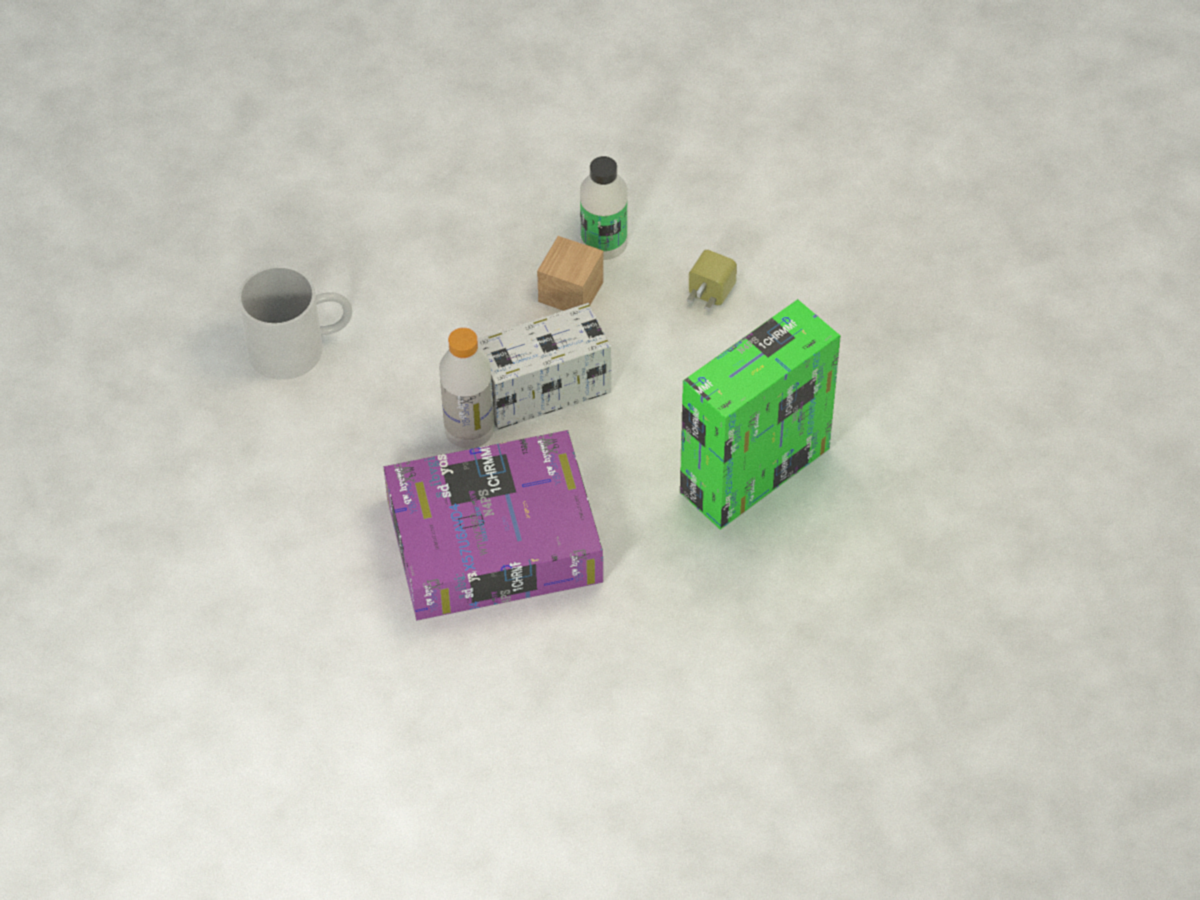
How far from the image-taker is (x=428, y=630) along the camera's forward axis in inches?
115.50

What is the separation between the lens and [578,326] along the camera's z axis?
3056 mm

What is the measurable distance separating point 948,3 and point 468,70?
0.574 metres

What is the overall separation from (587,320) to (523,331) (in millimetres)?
69

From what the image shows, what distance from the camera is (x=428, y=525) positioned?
2937 millimetres

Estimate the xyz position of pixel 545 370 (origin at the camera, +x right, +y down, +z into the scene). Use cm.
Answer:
(-5.7, -8.3, 302.9)

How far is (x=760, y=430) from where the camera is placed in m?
2.916

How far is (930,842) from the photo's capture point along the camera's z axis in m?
2.790

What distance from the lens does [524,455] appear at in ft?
9.798

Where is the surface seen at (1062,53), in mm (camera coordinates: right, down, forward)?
(539, -462, 3391)

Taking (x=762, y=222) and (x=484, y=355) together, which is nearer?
(x=484, y=355)

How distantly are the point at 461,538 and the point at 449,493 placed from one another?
0.187ft

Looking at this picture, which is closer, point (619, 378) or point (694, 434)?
point (694, 434)

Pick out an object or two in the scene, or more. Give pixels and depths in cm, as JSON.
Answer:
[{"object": "plug", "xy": [712, 278], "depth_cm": 314.2}]

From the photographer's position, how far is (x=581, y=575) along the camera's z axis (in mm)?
2944

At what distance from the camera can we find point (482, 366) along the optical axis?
2.979 m

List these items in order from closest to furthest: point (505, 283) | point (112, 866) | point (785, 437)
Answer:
point (112, 866) < point (785, 437) < point (505, 283)

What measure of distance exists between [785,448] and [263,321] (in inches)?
23.41
